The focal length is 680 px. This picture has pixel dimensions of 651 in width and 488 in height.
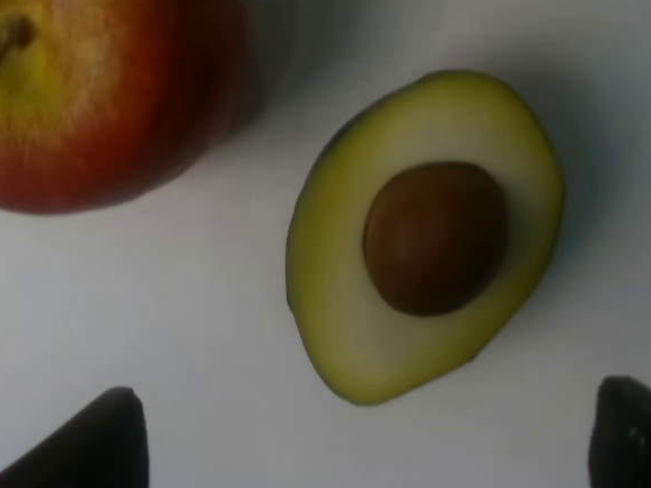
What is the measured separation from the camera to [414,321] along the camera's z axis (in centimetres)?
17.2

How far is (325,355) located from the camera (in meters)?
0.176

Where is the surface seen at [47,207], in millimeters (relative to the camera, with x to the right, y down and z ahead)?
(-61, -8, 153)

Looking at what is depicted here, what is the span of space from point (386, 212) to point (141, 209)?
96 millimetres

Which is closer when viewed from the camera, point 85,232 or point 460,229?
point 460,229

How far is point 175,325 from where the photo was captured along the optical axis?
229 millimetres

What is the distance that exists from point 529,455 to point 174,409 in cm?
12.0

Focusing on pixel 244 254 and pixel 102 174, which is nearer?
pixel 102 174

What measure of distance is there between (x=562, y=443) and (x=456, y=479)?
0.037 m

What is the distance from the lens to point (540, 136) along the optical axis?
16.6cm

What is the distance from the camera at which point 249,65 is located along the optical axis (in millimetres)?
207

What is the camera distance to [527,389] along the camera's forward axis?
21.9 centimetres

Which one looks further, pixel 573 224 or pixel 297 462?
pixel 297 462

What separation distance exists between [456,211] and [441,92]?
0.031 meters

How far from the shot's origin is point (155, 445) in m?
0.240

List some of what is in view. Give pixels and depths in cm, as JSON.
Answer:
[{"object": "apple", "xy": [97, 79], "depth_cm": 13.8}, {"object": "avocado", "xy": [430, 232], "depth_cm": 15.4}]

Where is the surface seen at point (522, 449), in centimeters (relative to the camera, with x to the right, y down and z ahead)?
(6.5, 6.7, 22.4)

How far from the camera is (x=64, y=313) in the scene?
9.15 inches
